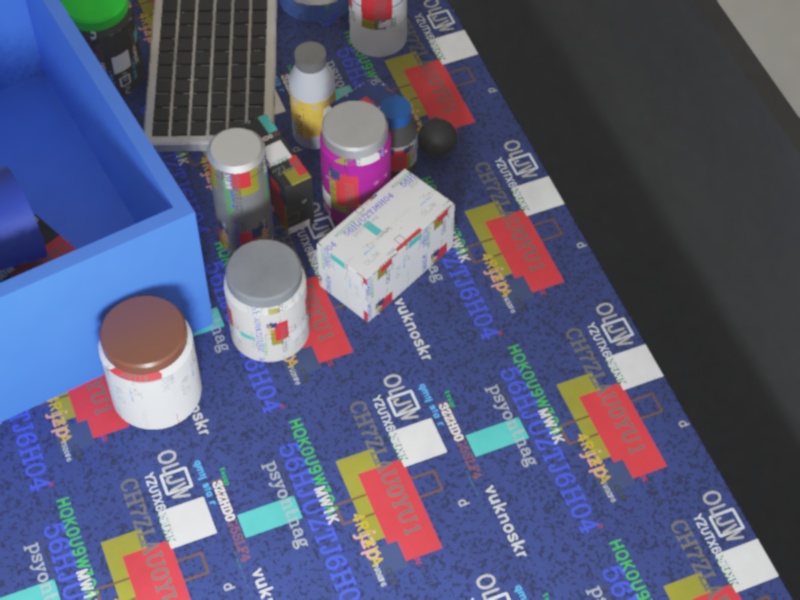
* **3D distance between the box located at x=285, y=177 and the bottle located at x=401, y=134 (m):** 0.12
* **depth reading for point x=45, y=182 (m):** 1.63
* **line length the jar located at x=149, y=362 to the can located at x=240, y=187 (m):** 0.20
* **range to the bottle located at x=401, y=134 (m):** 1.59
